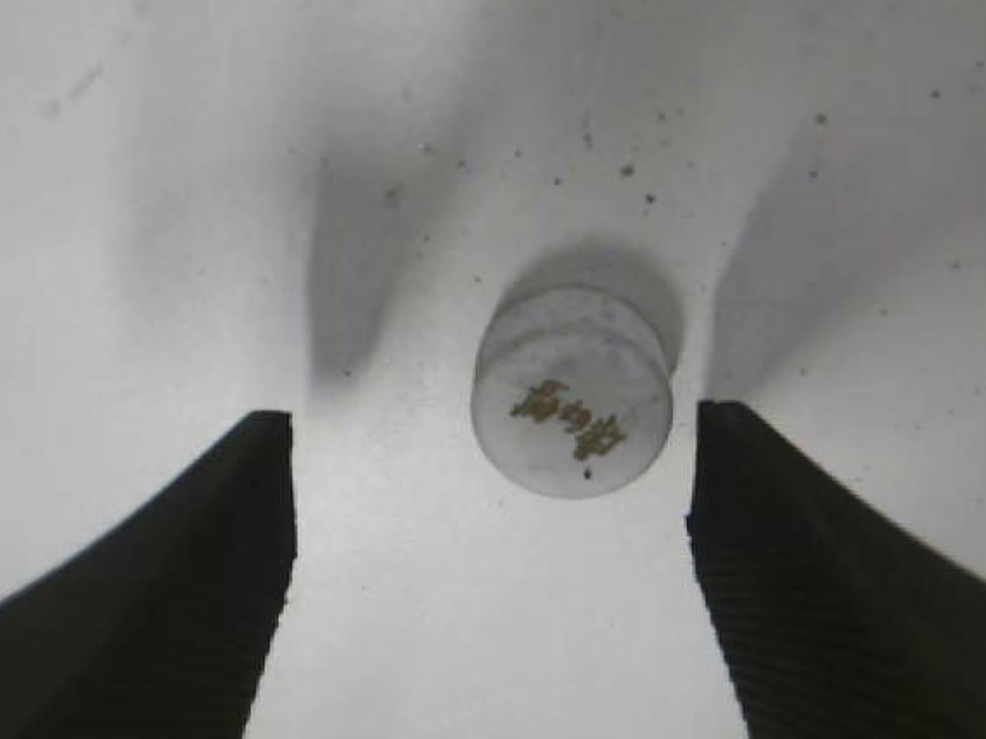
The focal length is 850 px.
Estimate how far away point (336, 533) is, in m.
0.143
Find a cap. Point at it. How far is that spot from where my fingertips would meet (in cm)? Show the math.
Where the fingertips would meet: at (496, 470), depth ≈ 12.1 cm
Cap: at (569, 393), depth ≈ 11.2 cm
Ahead = object depth − fingertip depth = 11.2 − 12.1 = -0.9 cm
Right of the fingertips ≈ 1.0 cm
Down from the fingertips ≈ -1.2 cm
Distance = √(ahead² + right² + down²) = √((-0.9)² + 1.0² + (-1.2)²) = 1.8 cm
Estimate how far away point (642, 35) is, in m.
0.106
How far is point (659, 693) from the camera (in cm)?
15.1
